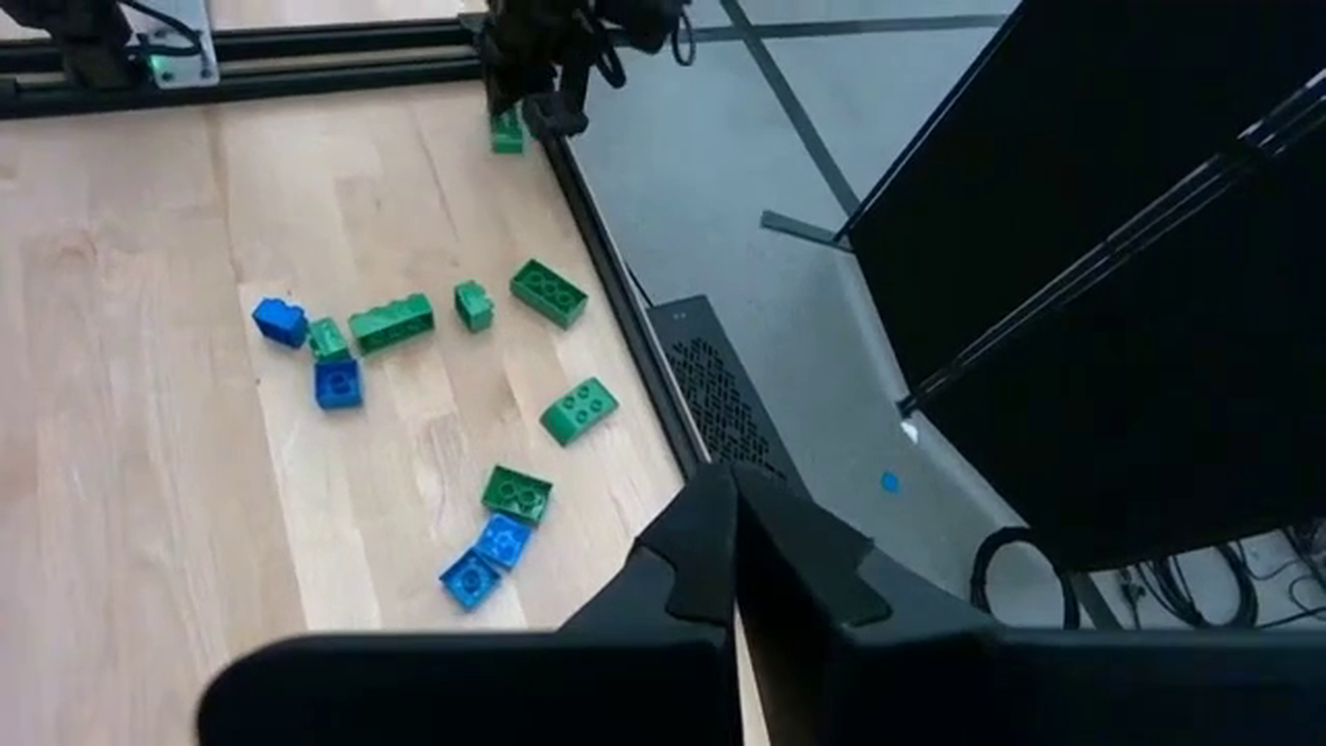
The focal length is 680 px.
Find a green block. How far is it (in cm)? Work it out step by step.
Pixel: (541, 289)
Endpoints: (518, 273), (579, 313)
Size in pixels = sqrt((579 - 518)^2 + (313 - 273)^2) = 73 px
Physical size ≈ 6.7 cm
Distance = focal length * physical size / size in pixels = 680 * 6.7 / 73 = 62.4 cm
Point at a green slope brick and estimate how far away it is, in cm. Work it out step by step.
Pixel: (394, 322)
Endpoints: (352, 337), (431, 310)
Size in pixels = sqrt((431 - 352)^2 + (337 - 310)^2) = 83 px
Physical size ≈ 6.4 cm
Distance = focal length * physical size / size in pixels = 680 * 6.4 / 83 = 52.4 cm
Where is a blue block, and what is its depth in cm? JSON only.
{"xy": [278, 318], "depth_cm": 52.2}
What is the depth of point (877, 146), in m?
2.21
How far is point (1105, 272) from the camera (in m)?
1.16
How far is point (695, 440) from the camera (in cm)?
58.0
